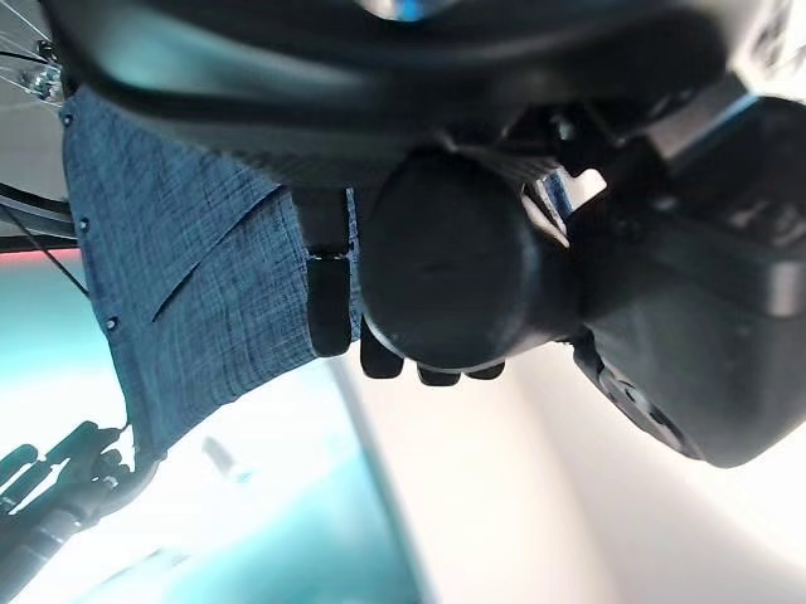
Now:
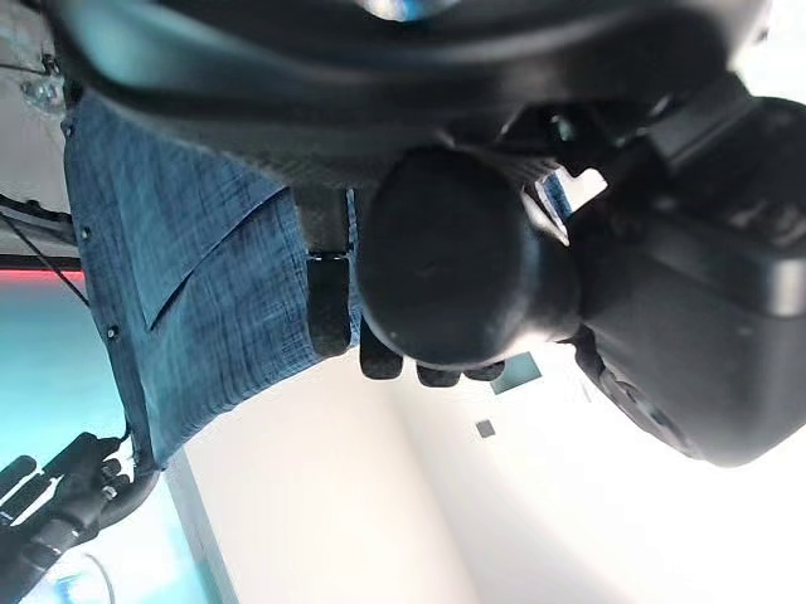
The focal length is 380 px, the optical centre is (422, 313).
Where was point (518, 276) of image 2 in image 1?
on the gripper
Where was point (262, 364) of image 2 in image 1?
moved
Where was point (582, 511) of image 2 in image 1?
hidden
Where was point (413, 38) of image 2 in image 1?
on the gripper
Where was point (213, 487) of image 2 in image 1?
[367, 398]
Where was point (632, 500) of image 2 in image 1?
hidden
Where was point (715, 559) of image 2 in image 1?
out of view
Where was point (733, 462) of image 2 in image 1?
on the gripper
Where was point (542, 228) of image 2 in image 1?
on the gripper
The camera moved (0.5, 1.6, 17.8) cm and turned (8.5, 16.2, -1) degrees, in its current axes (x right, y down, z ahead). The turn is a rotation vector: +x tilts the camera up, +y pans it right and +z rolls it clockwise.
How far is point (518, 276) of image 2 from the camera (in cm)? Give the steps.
Same point in image 1: it moves with the camera, so can't triangulate
Estimated depth ≈ 5.7 cm
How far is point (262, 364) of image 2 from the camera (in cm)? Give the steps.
Same point in image 1: it moved, so can't triangulate
Estimated depth ≈ 23.4 cm
